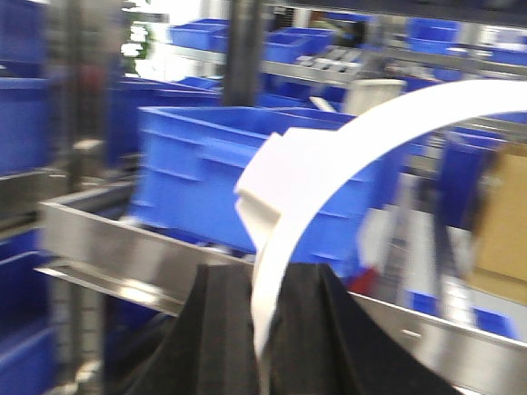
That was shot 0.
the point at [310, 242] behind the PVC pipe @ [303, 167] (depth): 18.9 in.
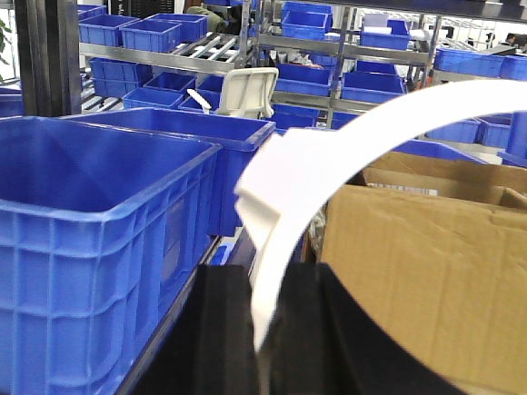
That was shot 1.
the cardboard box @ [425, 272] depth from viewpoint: 15.4 in.
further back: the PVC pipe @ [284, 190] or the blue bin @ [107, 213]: The blue bin.
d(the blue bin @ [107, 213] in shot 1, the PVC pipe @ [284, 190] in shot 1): 9.1 in.
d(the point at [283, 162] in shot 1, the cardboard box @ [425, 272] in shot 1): 12.6 in.
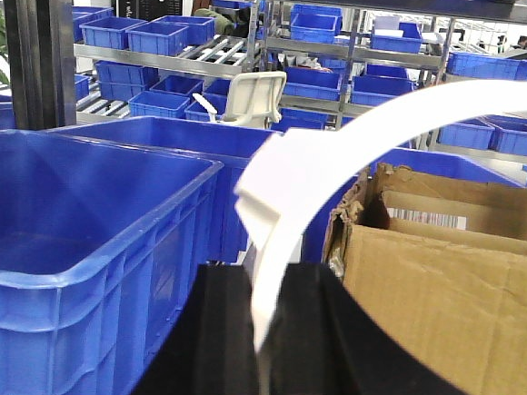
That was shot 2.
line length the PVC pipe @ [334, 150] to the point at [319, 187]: 0.4 in.
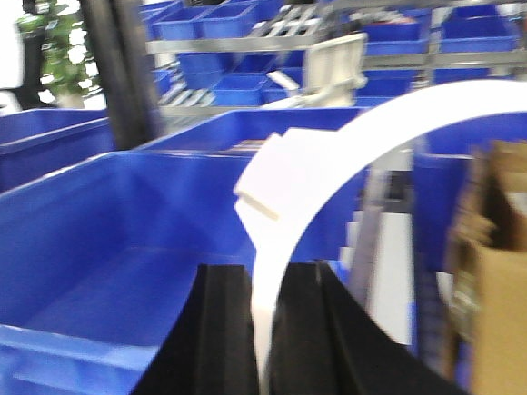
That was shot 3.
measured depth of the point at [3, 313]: 19.4 in.
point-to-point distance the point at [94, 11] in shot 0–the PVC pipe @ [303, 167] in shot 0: 26.2 in.
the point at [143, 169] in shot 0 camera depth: 25.8 in.
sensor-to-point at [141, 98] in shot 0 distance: 39.4 in.
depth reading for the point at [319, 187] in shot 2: 3.8 in.
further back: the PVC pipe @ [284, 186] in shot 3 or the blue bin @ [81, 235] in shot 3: The blue bin.
